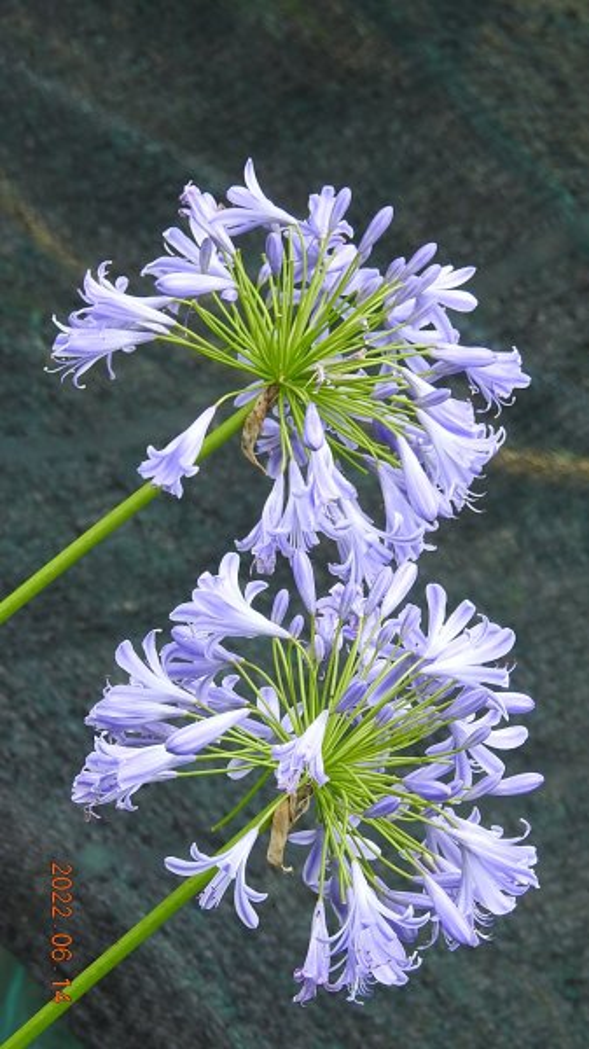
The distance between the lens and the light purple flower at (x=369, y=943) is 95.4 centimeters.
The distance of the light purple flower at (x=369, y=943) from the agapanthus flower cluster at (x=311, y=368) is about 21.1 centimeters.
The real-world distance between the surface at (x=458, y=361) and the surface at (x=117, y=766) is approximately 19.5 centimeters.
In this image, the depth of the agapanthus flower cluster at (x=311, y=368) is roughly 98.4 centimeters.
The actual distance between the surface at (x=343, y=516) and the surface at (x=360, y=572) is close to 2.2 centimeters.
Looking through the camera, the surface at (x=117, y=766) is about 94.9 centimeters away.
From the viewpoint of this photo, the surface at (x=458, y=361) is 98.5 centimeters away.
